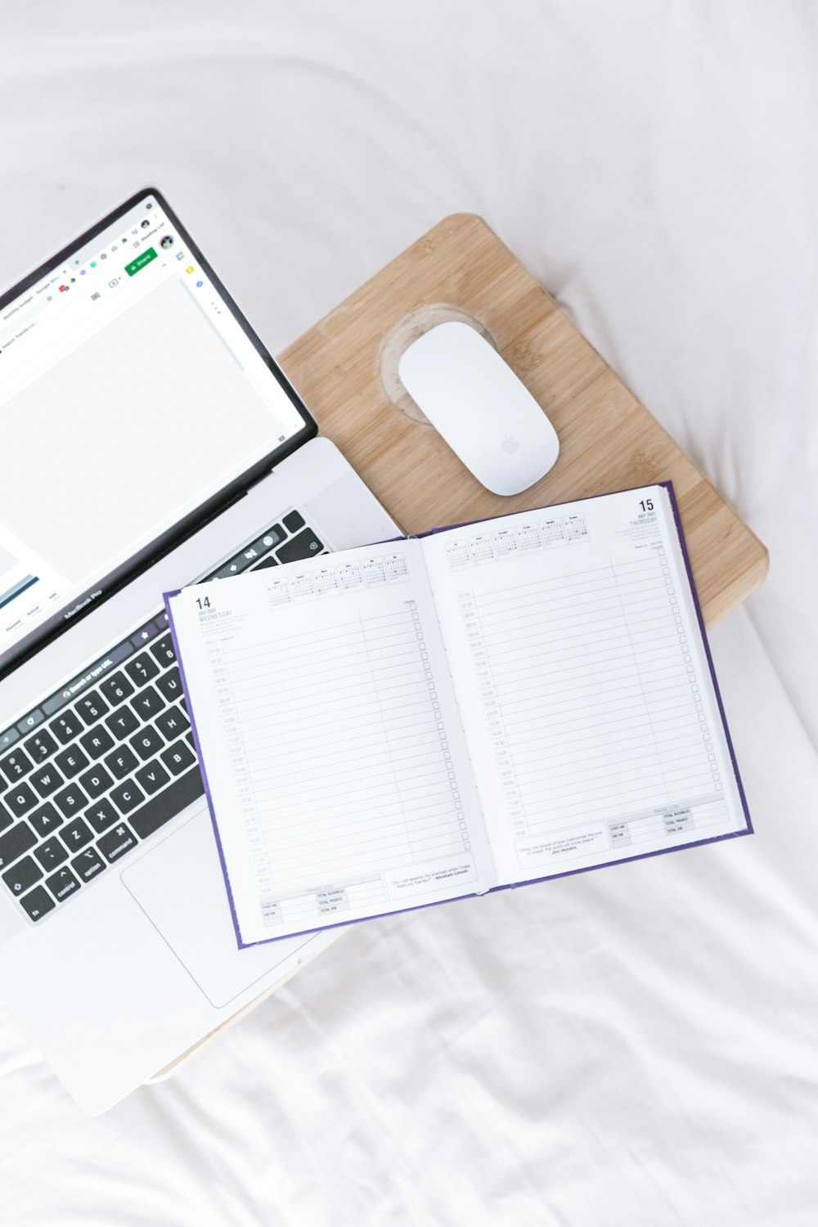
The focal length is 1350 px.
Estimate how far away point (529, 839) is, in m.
0.810
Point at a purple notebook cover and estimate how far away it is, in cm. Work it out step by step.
Position in the image: (513, 883)
Edge pixels: (218, 839), (714, 672)
Size in pixels = √((714 - 218)² + (839 - 672)²) = 523 px
Real size ≈ 31.3 cm
Depth = focal length × real size / size in pixels = 1350 × 31.3 / 523 = 80.8 cm
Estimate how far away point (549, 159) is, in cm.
110.7
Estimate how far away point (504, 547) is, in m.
0.817
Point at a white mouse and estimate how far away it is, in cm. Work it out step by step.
Position in the image: (479, 407)
Edge pixels: (420, 336), (538, 480)
Size in pixels = √((538 - 420)² + (480 - 336)²) = 186 px
Real size ≈ 11.6 cm
Depth = focal length × real size / size in pixels = 1350 × 11.6 / 186 = 84.2 cm
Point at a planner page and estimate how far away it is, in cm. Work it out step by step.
Position in the image: (330, 740)
Edge pixels: (294, 564), (367, 913)
Size in pixels = √((367 - 294)² + (913 - 564)²) = 357 px
Real size ≈ 21.5 cm
Depth = focal length × real size / size in pixels = 1350 × 21.5 / 357 = 81.3 cm
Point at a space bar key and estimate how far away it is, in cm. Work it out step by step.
Position in the image: (167, 804)
Edge pixels: (134, 829), (200, 777)
Size in pixels = √((200 - 134)² + (829 - 777)²) = 84 px
Real size ≈ 5.2 cm
Depth = focal length × real size / size in pixels = 1350 × 5.2 / 84 = 83.6 cm
